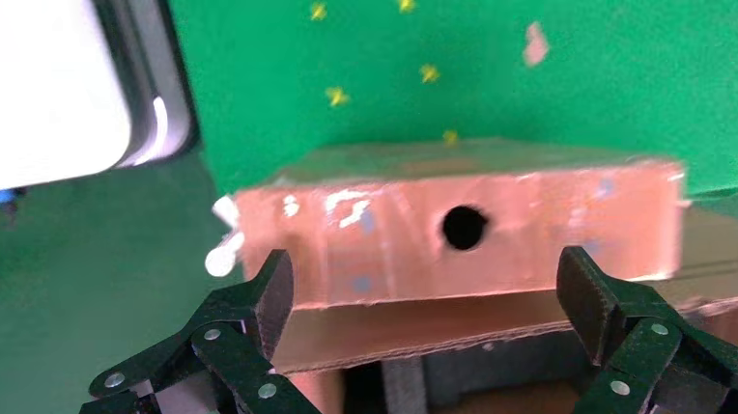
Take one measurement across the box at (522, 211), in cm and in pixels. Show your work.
Actual span ≈ 17.7 cm
Edges: (245, 233), (679, 200)
Span in the image = sqrt((679 - 245)^2 + (233 - 200)^2) = 435 px
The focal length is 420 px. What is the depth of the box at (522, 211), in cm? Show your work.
Depth = focal length * actual span / span in the image = 420 * 17.7 / 435 = 17.1 cm
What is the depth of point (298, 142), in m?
0.391
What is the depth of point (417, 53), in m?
0.367
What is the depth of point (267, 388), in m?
0.083
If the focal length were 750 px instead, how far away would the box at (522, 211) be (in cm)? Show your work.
Depth = focal length * actual span / span in the image = 750 * 17.7 / 435 = 30.5 cm
